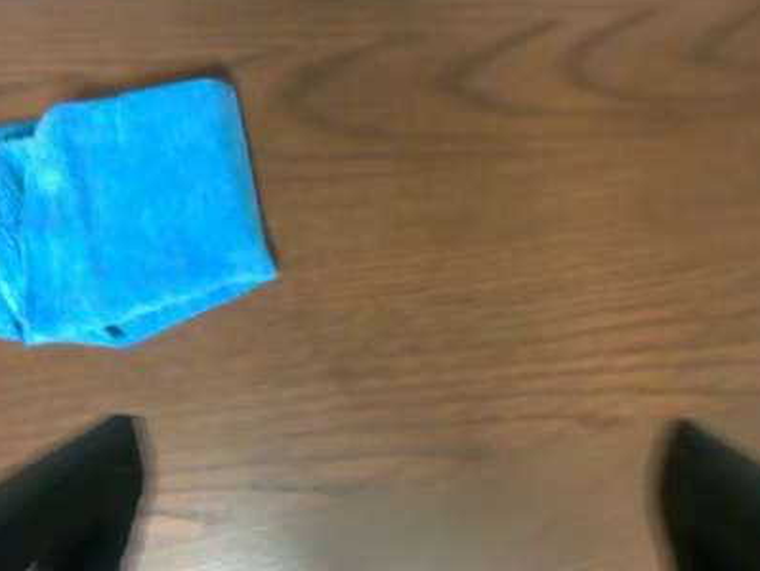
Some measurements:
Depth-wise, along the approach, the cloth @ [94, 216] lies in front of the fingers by 25 centimeters.
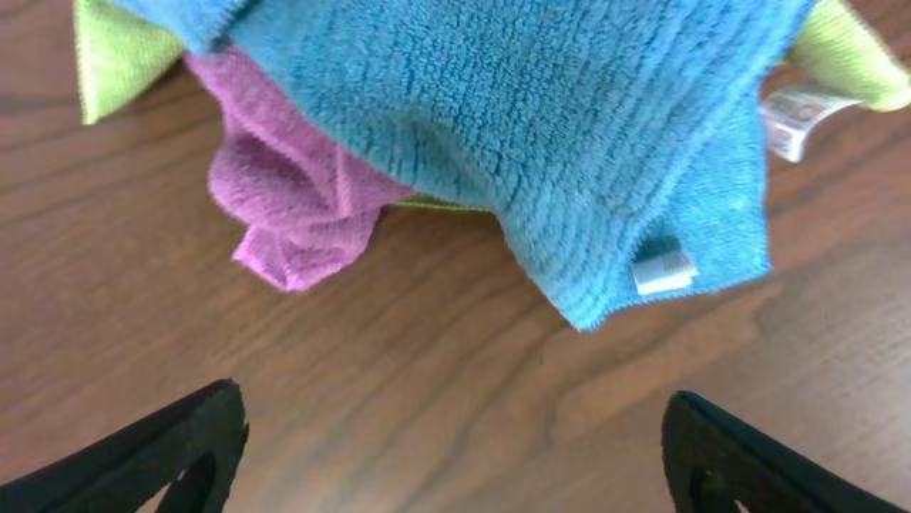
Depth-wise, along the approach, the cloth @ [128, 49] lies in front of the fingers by 14 centimeters.
